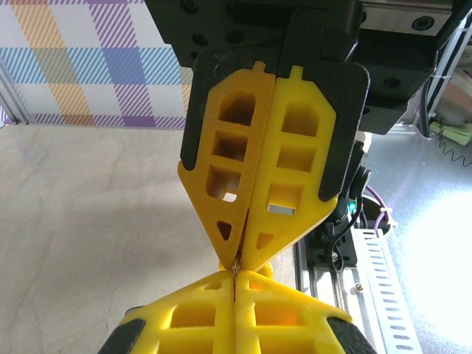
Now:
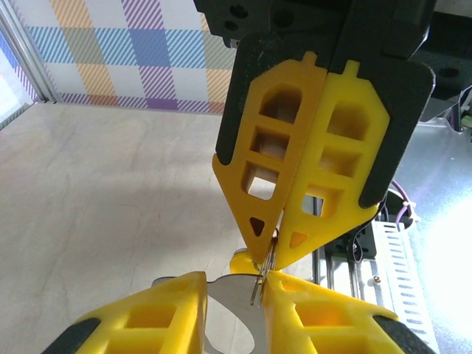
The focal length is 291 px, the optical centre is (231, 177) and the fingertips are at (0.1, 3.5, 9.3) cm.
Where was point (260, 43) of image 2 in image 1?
[215, 57]
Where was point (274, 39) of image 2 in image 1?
[227, 53]
